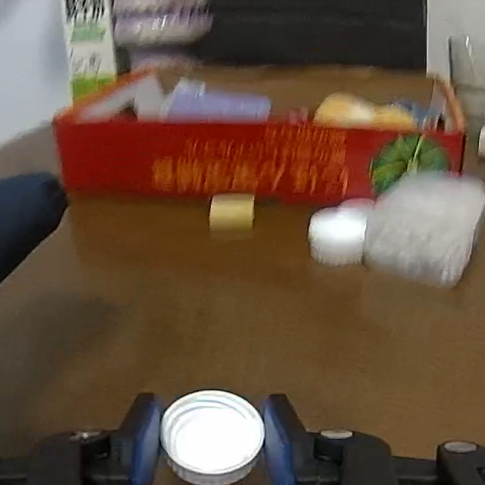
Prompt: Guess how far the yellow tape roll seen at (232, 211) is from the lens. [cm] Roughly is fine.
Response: It's about 42 centimetres away.

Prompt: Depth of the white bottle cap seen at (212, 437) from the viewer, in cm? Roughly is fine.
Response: That's 12 centimetres.

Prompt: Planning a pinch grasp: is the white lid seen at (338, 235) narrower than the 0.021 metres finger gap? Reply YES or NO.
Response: NO

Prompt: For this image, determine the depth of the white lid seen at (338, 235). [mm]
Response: 362 millimetres, roughly.

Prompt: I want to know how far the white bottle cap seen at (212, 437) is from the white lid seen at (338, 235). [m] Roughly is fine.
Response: Roughly 0.26 metres.

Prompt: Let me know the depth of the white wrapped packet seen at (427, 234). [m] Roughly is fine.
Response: It's roughly 0.33 metres from the lens.

